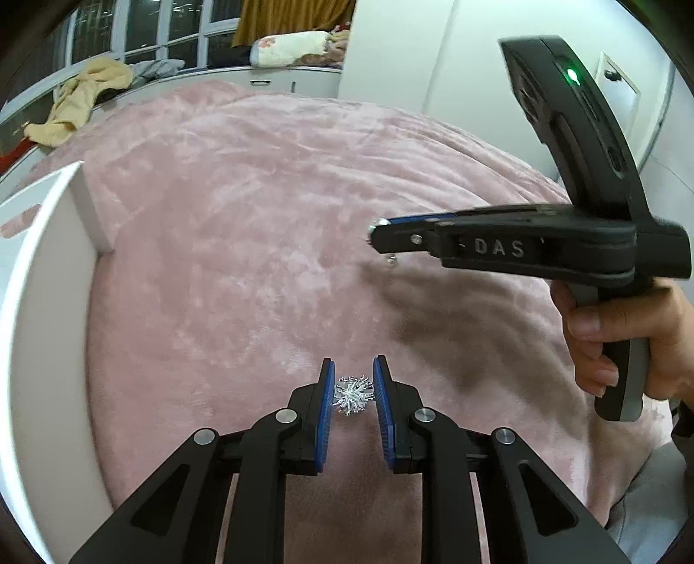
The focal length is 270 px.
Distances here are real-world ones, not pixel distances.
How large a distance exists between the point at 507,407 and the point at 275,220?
243 mm

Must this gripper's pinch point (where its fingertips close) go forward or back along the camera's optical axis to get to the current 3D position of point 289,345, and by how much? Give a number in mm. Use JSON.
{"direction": "forward", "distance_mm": 35}

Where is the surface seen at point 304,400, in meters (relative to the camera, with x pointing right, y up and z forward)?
(-0.017, -0.036, 0.090)

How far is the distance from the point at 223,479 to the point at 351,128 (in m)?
0.512

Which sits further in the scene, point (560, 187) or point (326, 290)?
point (560, 187)

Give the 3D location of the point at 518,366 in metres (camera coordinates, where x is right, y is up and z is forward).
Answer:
(0.128, -0.051, 0.169)

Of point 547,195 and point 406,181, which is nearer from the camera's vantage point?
point 406,181

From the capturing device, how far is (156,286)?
0.165 m

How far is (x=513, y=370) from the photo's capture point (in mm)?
167

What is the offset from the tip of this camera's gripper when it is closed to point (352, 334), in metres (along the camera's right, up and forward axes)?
(0.002, 0.011, 0.047)

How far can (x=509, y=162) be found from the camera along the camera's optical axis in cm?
46.4

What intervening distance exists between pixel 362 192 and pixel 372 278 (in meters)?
0.127

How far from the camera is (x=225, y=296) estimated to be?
176 mm

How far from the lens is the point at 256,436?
0.221 feet

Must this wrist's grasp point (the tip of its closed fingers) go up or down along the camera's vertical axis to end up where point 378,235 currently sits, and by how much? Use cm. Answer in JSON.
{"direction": "up", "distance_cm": 7.5}

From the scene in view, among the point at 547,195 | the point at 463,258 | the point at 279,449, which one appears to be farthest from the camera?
the point at 547,195

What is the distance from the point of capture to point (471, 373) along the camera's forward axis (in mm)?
164

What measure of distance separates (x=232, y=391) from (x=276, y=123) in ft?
1.455

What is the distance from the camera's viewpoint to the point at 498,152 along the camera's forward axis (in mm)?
496

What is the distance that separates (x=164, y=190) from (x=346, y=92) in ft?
3.517

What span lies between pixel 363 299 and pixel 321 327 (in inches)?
1.54

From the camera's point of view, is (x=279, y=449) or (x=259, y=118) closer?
(x=279, y=449)

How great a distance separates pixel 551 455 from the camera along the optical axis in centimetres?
12.6

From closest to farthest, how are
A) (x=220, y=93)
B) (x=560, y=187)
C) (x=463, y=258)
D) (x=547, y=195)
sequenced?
(x=463, y=258)
(x=547, y=195)
(x=560, y=187)
(x=220, y=93)

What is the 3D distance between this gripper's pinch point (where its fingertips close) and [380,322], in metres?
0.061

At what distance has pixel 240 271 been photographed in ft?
0.623

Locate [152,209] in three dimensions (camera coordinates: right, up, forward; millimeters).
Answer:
(-206, 93, 208)
